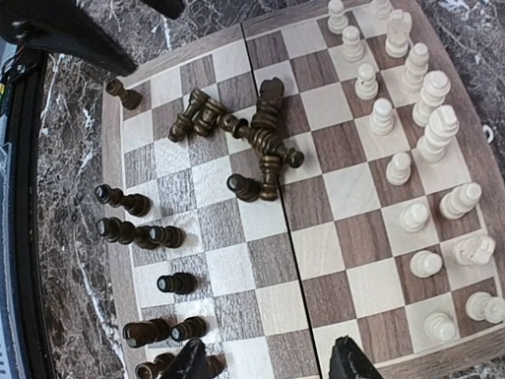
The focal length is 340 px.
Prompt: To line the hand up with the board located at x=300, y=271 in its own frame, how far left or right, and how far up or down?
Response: right: 1.9 centimetres / down: 4.7 centimetres

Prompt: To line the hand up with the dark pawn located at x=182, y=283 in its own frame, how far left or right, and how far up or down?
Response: left: 5.6 centimetres / down: 6.1 centimetres

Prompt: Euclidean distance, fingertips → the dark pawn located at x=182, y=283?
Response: 12.8 centimetres

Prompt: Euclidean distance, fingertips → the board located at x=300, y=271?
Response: 10.8 centimetres

